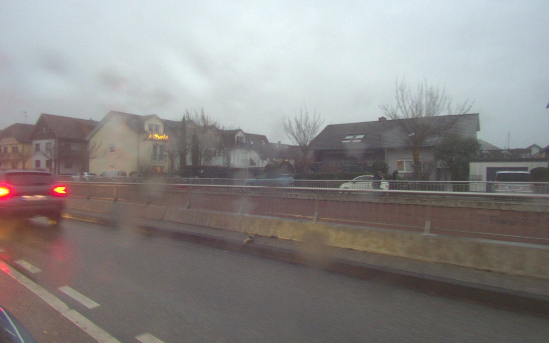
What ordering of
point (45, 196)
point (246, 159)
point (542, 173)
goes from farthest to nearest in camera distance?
point (246, 159), point (542, 173), point (45, 196)

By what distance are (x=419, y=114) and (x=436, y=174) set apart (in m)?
21.0

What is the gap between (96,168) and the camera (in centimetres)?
4313

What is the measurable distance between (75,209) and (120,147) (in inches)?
1420

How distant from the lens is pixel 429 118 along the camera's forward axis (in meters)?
13.0

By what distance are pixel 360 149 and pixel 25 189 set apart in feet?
105

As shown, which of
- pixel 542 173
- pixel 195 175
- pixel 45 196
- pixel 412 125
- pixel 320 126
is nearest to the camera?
pixel 45 196

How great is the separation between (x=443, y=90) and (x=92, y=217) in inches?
625

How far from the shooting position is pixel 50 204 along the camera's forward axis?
765 centimetres

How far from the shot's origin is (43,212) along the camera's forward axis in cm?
768

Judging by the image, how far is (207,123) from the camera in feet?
125

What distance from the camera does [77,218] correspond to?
8.17 m

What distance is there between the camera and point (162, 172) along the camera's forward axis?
4247 cm

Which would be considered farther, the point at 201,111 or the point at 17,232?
the point at 201,111

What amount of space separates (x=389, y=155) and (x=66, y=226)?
31.4m

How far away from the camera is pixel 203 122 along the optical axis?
37.9m

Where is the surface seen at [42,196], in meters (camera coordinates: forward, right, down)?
(7.57, -5.73, 0.59)

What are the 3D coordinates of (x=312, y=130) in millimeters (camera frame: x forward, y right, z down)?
(18040, 2143, -2272)

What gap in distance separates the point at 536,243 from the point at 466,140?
61.9 ft

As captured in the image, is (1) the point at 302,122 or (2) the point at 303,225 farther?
(1) the point at 302,122

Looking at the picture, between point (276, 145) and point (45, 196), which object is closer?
point (45, 196)

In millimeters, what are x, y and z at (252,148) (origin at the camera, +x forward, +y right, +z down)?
(67725, -4687, -4865)

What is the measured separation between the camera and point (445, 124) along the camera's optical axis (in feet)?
47.6
